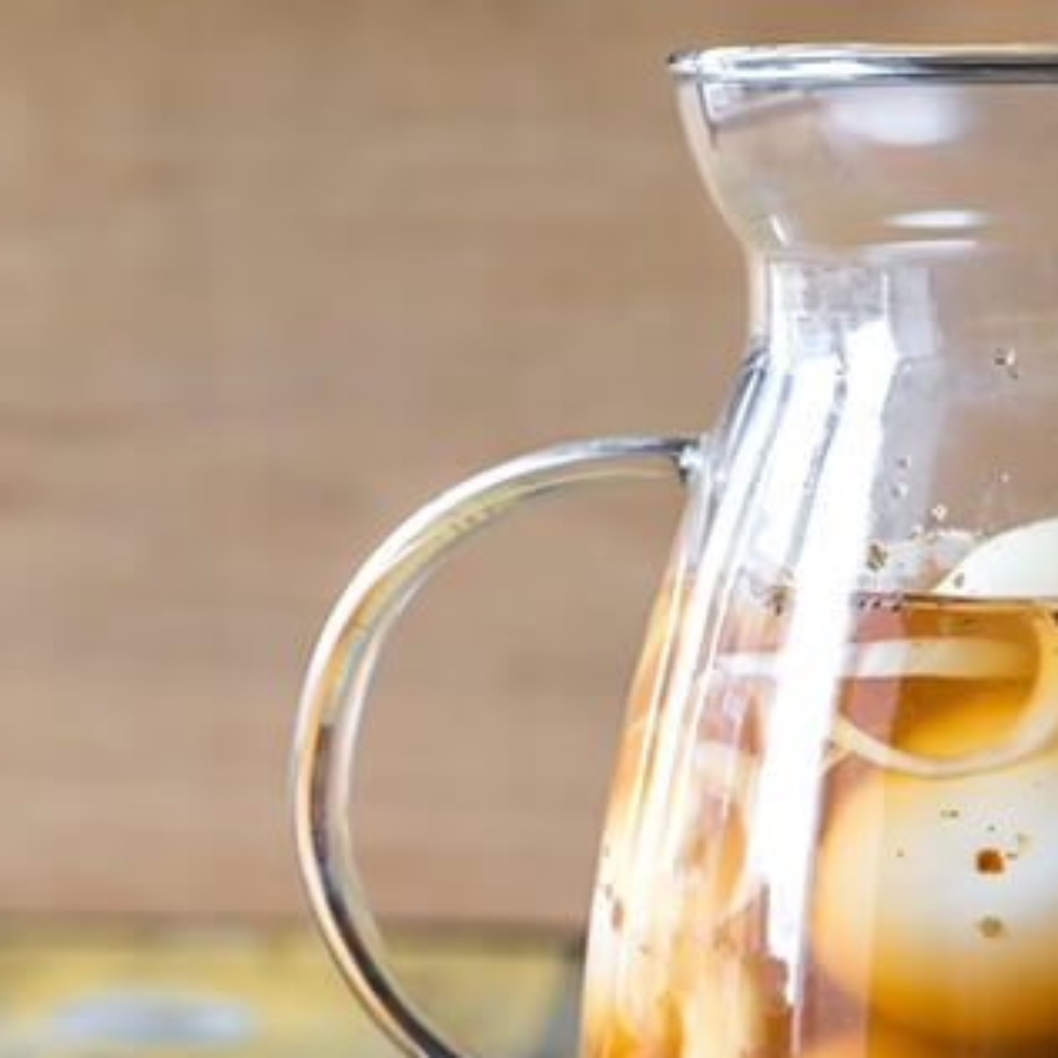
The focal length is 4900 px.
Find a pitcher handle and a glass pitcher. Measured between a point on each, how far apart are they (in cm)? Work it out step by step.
Pitcher handle: pixel (339, 741), depth ≈ 67.6 cm
Glass pitcher: pixel (1049, 828), depth ≈ 60.5 cm
Offset across the image ≈ 9.5 cm
Depth offset = 67.6 − 60.5 = 7.1 cm
Total distance = √(offset across the image² + depth offset²) = √(9.5² + 7.1²) = 11.9 cm
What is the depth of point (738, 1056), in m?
0.625
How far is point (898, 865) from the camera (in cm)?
61.1
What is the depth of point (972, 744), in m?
0.609
